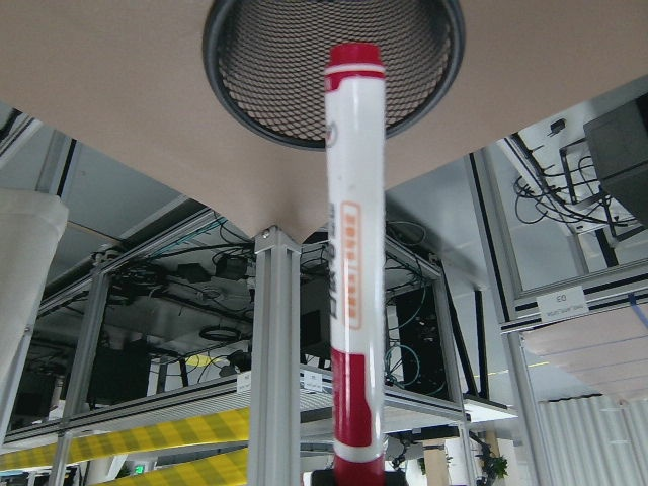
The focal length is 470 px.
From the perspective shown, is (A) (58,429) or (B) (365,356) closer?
(B) (365,356)

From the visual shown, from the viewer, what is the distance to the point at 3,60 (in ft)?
0.890

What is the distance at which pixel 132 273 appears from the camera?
2.126m

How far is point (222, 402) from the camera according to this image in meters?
1.360

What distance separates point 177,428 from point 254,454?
1.255 m

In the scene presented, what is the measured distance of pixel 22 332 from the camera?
751 millimetres

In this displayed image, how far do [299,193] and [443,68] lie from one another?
0.233 meters

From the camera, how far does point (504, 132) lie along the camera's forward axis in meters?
0.341

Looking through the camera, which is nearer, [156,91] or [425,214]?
[156,91]

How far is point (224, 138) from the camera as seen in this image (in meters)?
0.335

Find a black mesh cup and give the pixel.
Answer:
(294, 66)

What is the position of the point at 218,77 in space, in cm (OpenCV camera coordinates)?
(-3.8, -6.1, 17.0)

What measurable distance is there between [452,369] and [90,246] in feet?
5.730

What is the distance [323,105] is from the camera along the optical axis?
20.8 centimetres

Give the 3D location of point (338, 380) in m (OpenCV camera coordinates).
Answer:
(0.004, 0.036, 0.123)

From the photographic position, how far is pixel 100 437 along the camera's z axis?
1.730m

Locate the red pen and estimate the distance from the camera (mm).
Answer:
[354, 254], 114 mm

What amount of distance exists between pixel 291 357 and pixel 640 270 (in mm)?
682

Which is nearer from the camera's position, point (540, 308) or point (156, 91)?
point (156, 91)
